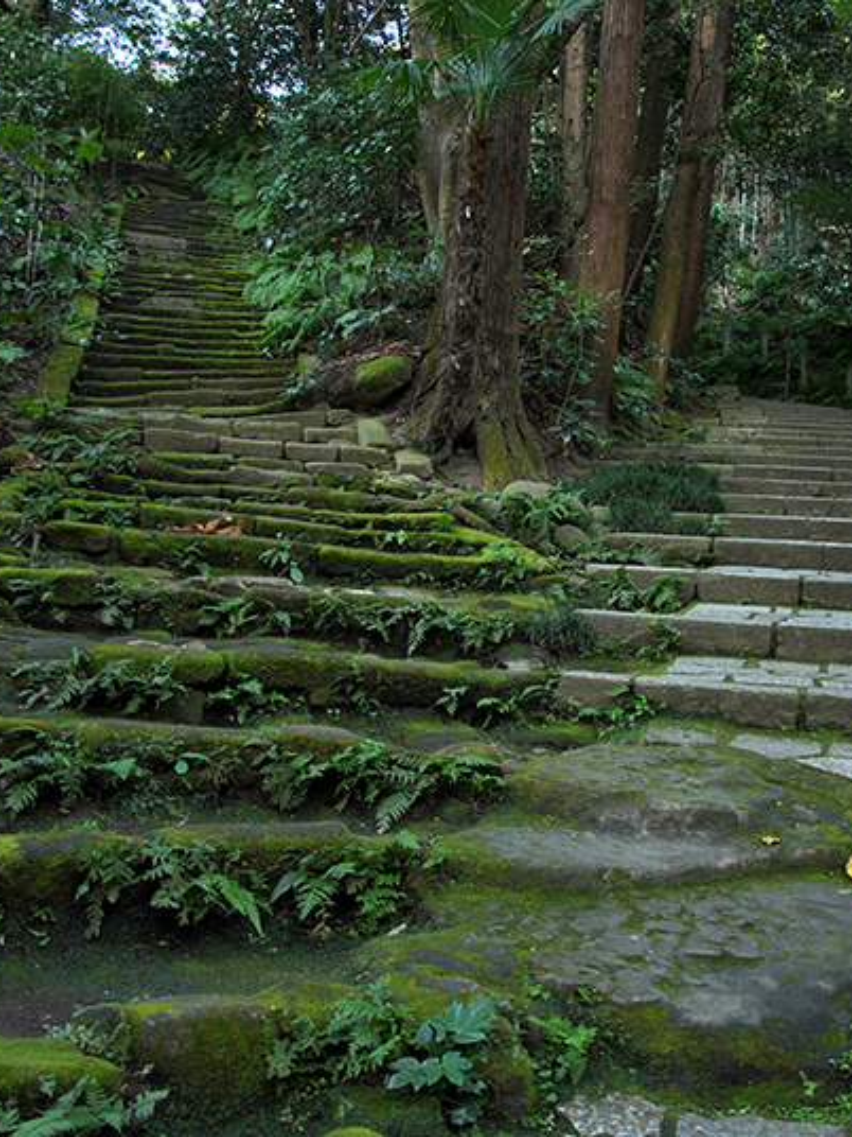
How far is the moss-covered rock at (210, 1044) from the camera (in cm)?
225.2
